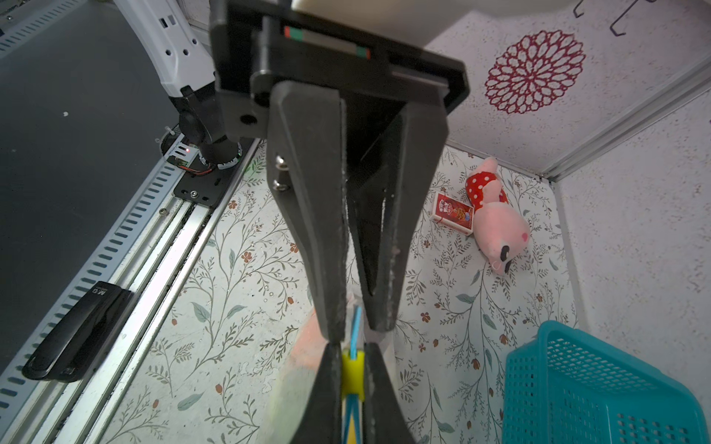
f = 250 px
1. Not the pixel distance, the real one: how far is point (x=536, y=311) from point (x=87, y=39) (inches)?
40.6 inches
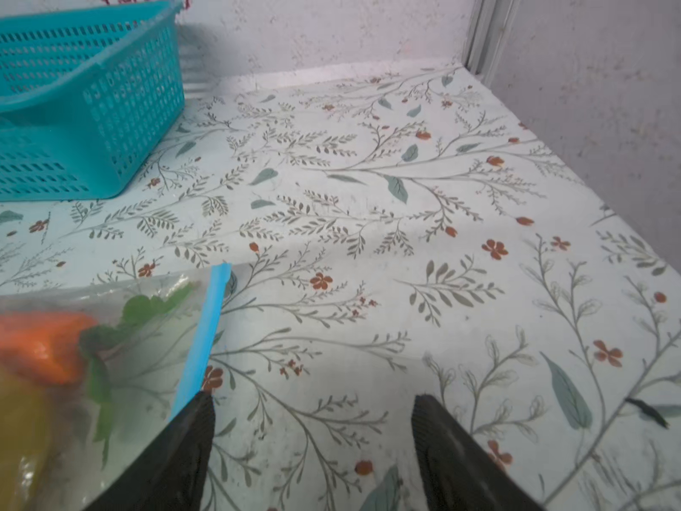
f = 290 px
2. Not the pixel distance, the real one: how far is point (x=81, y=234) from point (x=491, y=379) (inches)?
13.1 inches
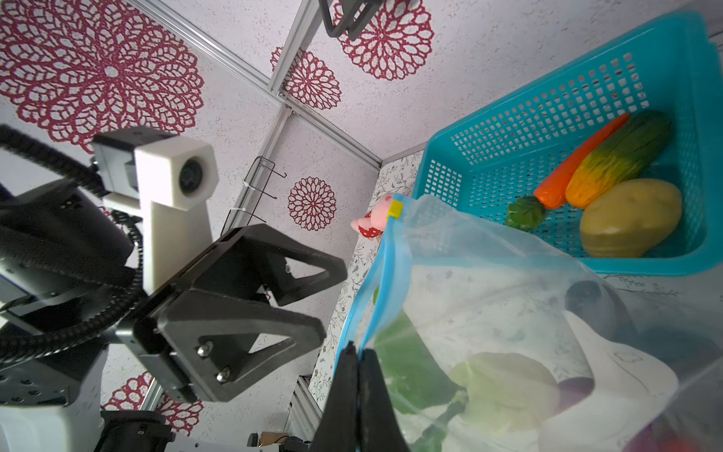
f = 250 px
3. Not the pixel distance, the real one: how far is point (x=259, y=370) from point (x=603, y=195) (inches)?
15.2 inches
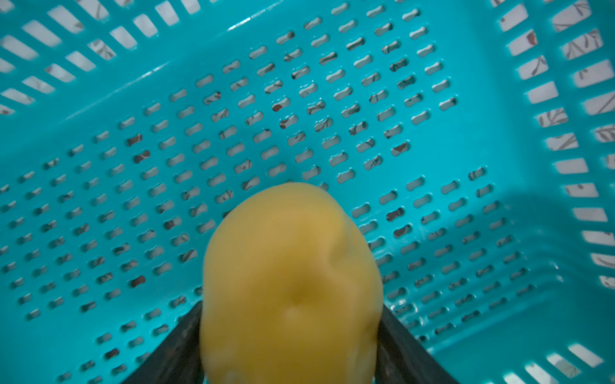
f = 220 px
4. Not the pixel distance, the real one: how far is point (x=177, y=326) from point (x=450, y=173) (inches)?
5.4 inches
